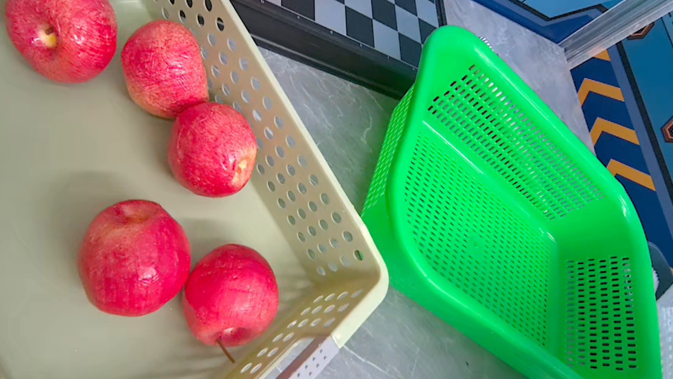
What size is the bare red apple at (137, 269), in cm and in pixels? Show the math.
Physical span ≈ 6.2 cm
Opposite edges: (116, 204), (152, 312)
Span in the image = √((152 - 116)² + (312 - 204)²) = 114 px
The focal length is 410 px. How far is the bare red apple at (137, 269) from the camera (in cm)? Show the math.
Depth = focal length × physical span / span in the image = 410 × 6.2 / 114 = 22.3 cm
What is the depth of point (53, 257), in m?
0.248
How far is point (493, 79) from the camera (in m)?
0.428
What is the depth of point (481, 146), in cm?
49.0
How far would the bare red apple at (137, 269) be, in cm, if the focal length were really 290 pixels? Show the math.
Depth = focal length × physical span / span in the image = 290 × 6.2 / 114 = 15.8 cm
